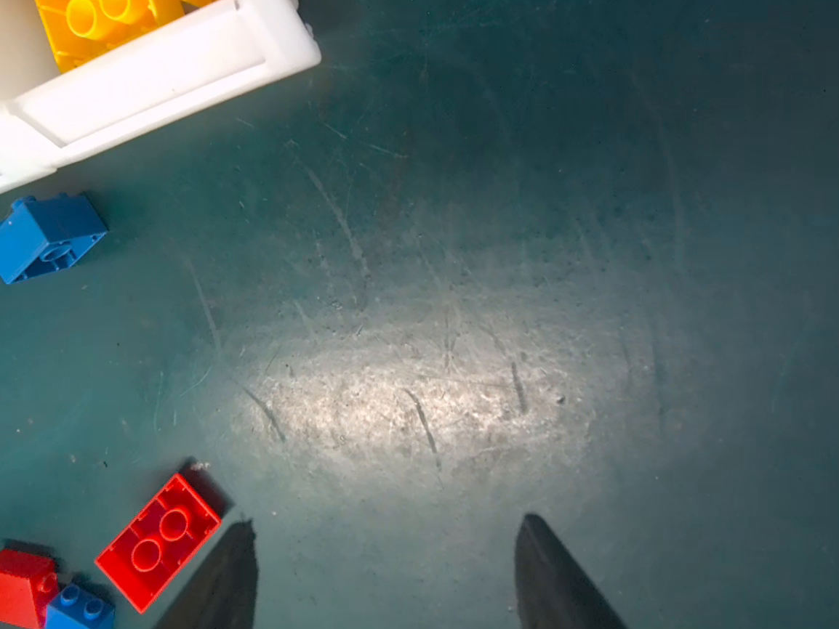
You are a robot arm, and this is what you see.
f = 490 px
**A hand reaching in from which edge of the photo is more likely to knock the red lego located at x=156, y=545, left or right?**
left

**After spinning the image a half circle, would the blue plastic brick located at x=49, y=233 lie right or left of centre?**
right

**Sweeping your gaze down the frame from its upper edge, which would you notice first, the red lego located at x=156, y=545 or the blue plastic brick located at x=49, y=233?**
the blue plastic brick

